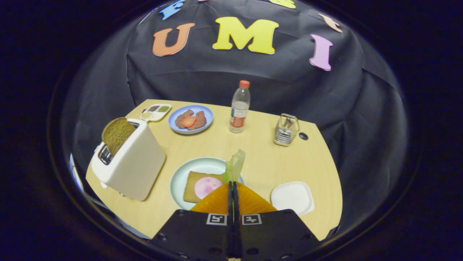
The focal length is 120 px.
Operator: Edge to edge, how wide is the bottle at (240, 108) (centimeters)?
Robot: about 6.2 cm
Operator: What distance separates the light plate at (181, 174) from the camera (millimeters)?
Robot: about 289 mm
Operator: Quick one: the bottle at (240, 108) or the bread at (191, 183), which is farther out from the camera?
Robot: the bottle
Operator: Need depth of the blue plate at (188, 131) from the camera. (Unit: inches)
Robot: about 16.4 in
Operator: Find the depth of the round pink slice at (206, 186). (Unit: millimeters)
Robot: about 255 mm
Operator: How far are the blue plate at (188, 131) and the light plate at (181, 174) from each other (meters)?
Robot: about 0.190 m
